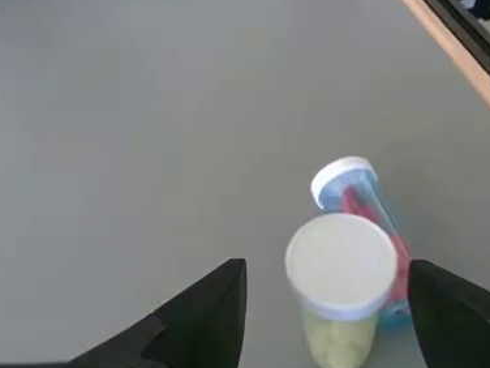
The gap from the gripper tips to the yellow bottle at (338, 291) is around 0.5 inches.
